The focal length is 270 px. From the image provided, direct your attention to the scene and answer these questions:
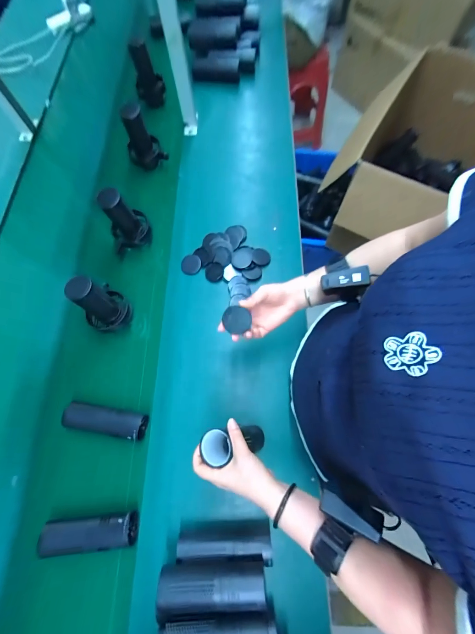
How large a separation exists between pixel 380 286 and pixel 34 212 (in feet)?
4.929

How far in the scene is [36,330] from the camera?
1.532 m

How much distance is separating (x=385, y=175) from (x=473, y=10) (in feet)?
5.920

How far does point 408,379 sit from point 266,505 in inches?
10.80

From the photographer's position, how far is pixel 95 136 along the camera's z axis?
997 millimetres

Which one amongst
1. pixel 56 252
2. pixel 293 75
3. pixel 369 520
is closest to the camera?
pixel 369 520

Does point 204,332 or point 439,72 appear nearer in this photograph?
point 204,332

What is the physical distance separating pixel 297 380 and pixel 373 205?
2.500 feet

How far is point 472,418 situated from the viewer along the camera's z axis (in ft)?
0.573

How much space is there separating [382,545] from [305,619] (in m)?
0.416

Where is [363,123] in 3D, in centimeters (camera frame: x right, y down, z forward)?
(48.5, -74.4, 105.4)

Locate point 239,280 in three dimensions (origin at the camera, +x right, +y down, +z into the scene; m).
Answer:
(0.005, -0.090, 0.680)

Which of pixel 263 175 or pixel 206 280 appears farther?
pixel 263 175

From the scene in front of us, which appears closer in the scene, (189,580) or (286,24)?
(189,580)

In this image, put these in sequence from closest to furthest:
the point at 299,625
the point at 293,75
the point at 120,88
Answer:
the point at 299,625 < the point at 120,88 < the point at 293,75

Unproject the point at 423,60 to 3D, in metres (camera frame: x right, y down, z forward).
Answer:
(0.719, -0.988, 1.059)

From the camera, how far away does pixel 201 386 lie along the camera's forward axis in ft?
2.209

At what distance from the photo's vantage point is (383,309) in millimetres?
240

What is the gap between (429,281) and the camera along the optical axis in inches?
8.69

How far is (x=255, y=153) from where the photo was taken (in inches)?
33.44

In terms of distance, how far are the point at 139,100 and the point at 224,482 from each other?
1.144 meters

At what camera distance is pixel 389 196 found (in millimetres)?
934

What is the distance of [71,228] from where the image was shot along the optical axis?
1.335 m
